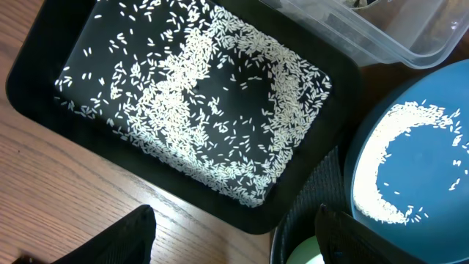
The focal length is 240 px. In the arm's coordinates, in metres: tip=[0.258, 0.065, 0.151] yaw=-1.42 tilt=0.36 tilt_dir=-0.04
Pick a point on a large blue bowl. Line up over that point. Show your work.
Large blue bowl: pixel (419, 172)
Where the gripper would land: (225, 148)
Gap right in the picture ≈ 0.217 m
Gap up in the picture ≈ -0.026 m
Picture right, in the arm's axes = (cos(yaw), sin(yaw)) = (cos(-1.42), sin(-1.42)) = (0.150, -0.989)
Picture up, in the arm's axes = (-sin(yaw), cos(yaw)) = (0.989, 0.150)
Move = gap right × picture right + gap up × picture up = 0.217 × (0.150, -0.989) + (-0.026) × (0.989, 0.150) = (0.007, -0.219) m
New position = tip + move = (0.258, 0.065) + (0.007, -0.219) = (0.265, -0.154) m
Length of the move = √(0.007² + (-0.219)²) = 0.219 m
Lined up already (within 0.02 m)? 0.219 ≥ 0.02, so no
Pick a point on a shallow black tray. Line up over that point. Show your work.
Shallow black tray: pixel (62, 17)
Where the gripper would land: (225, 148)
Gap right in the picture ≈ -0.148 m
Gap up in the picture ≈ 0.124 m
Picture right, in the arm's axes = (cos(yaw), sin(yaw)) = (cos(-1.42), sin(-1.42)) = (0.150, -0.989)
Picture up, in the arm's axes = (-sin(yaw), cos(yaw)) = (0.989, 0.150)
Move = gap right × picture right + gap up × picture up = -0.148 × (0.150, -0.989) + 0.124 × (0.989, 0.150) = (0.100, 0.165) m
New position = tip + move = (0.258, 0.065) + (0.100, 0.165) = (0.358, 0.230) m
Length of the move = √(0.100² + 0.165²) = 0.193 m
Lined up already (within 0.02 m)? 0.193 ≥ 0.02, so no
